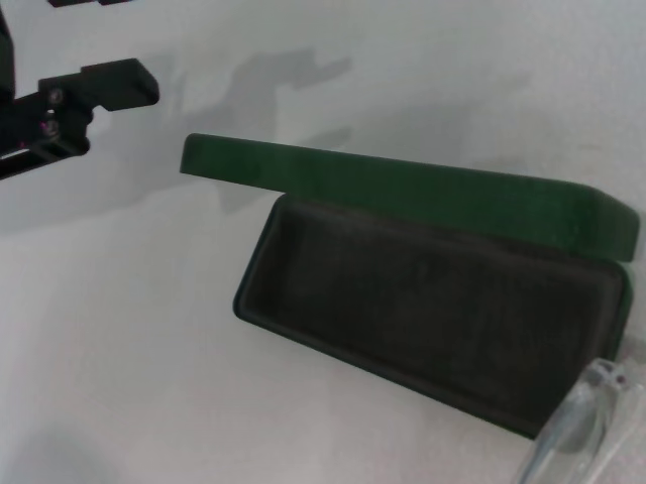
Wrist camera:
- Which of point [268, 88] and point [32, 171] is the camera farther from?
- Point [32, 171]
- Which of point [35, 290] and point [227, 280] is the camera farther from?
- Point [35, 290]
- Which of point [311, 46] and point [467, 125] is the camera farther from?
- Point [311, 46]
- Estimate the camera's range to point [549, 64].
- About 25.4 cm
- I need the actual distance from point [268, 88] to point [35, 290], not the on-screen one.
- About 21.0 cm
